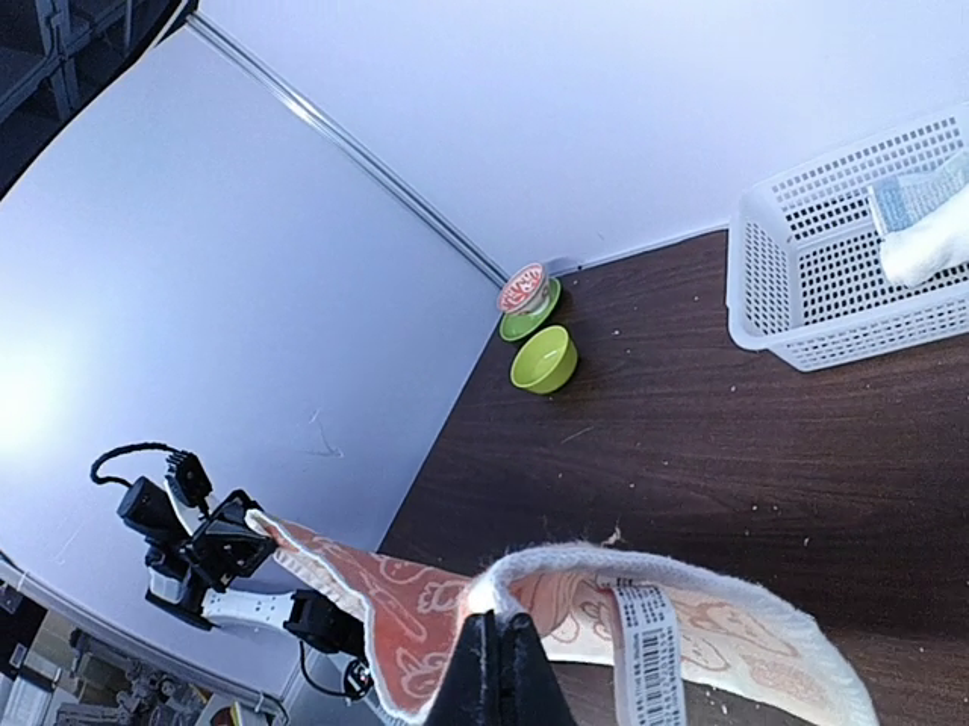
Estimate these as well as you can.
- Can you tell me if the basket at pixel (812, 301) is right or left of the green bowl at pixel (547, 359) in this shot?
- Right
- Does the green bowl at pixel (547, 359) have a width smaller than 20 centimetres? (yes/no)
- Yes
- When the green bowl at pixel (547, 359) is moved over to the basket at pixel (812, 301), does it end up farther from the camera or closer to it?
- Closer
